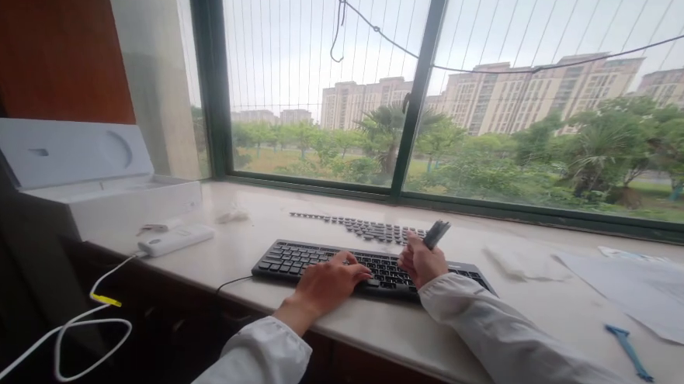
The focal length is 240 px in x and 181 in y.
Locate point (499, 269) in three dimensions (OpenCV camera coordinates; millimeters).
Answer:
(333, 218, 540)

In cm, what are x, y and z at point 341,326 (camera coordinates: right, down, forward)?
(-0.1, 24.7, 32.3)

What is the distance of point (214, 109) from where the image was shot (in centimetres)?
114.3

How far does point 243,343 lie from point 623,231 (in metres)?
1.147

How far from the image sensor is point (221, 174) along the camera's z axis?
1233 millimetres

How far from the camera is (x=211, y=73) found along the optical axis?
1.068 m

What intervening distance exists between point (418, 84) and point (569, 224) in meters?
0.777

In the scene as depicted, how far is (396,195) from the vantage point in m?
0.972

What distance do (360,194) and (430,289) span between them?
673mm

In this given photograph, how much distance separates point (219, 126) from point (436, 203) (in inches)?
43.83

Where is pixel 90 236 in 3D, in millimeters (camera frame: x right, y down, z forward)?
(-626, 146, 526)

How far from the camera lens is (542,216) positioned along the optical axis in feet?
2.948

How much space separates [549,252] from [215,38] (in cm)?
155.1

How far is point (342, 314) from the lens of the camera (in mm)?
348

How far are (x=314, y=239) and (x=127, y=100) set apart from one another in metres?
0.820

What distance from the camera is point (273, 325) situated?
280mm

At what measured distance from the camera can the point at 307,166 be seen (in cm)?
651.5

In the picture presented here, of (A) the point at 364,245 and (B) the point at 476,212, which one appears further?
(B) the point at 476,212

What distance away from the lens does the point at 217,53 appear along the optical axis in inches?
41.32
